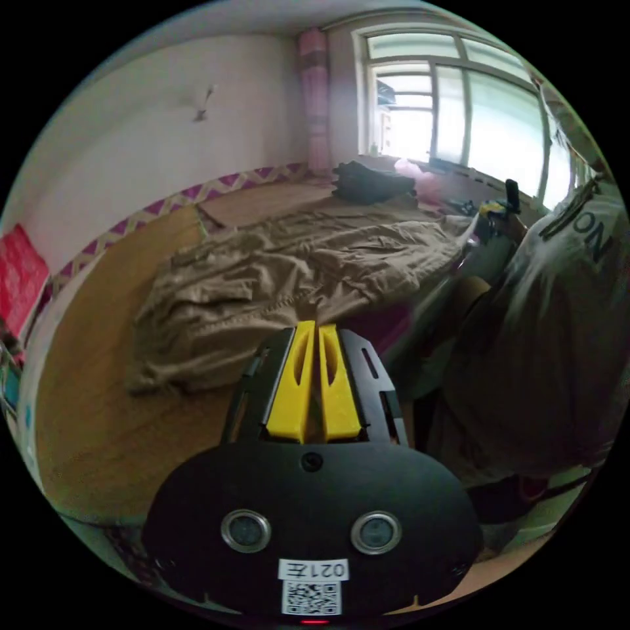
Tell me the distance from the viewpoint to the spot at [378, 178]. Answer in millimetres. 715 millimetres.
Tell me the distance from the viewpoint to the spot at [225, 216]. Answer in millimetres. 803 millimetres.
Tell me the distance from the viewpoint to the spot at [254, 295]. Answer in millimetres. 301 millimetres.
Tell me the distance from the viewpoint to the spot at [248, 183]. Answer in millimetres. 1598 millimetres.
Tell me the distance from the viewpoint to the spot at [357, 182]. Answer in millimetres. 751 millimetres.
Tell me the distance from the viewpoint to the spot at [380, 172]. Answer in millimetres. 702 millimetres.
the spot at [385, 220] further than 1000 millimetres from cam No.
